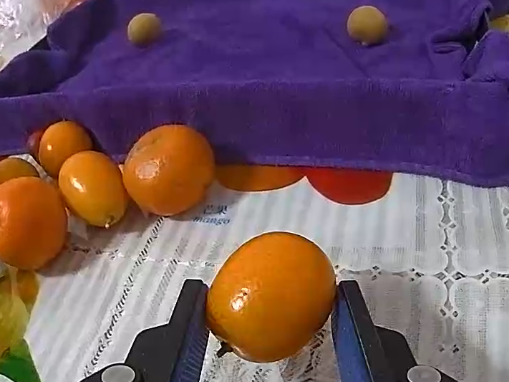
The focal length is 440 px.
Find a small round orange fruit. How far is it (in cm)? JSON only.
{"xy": [271, 295], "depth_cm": 10.3}
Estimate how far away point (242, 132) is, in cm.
20.1
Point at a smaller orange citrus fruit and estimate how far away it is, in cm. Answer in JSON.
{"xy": [92, 192], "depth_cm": 18.3}
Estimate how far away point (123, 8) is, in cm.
38.4
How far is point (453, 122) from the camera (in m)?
0.165
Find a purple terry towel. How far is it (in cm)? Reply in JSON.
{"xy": [255, 62], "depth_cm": 27.0}
